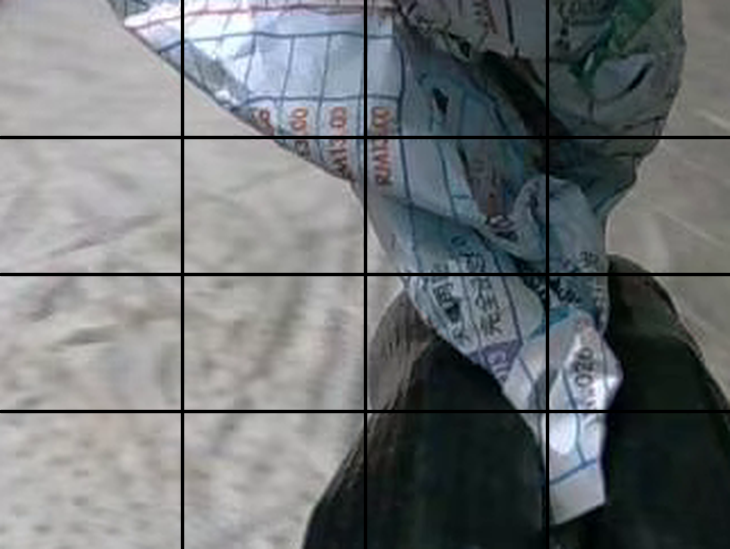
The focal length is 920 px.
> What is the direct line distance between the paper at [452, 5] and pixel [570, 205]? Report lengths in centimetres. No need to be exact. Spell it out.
Two centimetres
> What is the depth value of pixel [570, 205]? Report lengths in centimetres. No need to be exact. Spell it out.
Seven centimetres
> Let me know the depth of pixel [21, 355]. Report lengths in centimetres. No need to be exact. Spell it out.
Sixty-one centimetres
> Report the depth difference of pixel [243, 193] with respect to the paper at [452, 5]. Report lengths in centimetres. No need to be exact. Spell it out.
Sixty-nine centimetres
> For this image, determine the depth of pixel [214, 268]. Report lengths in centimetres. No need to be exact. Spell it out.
Sixty-seven centimetres
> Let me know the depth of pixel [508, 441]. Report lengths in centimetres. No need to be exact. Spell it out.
Six centimetres
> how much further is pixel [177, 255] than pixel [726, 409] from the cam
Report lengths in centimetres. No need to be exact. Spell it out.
Sixty-two centimetres
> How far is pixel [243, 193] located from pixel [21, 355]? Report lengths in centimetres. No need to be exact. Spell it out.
Twenty-two centimetres
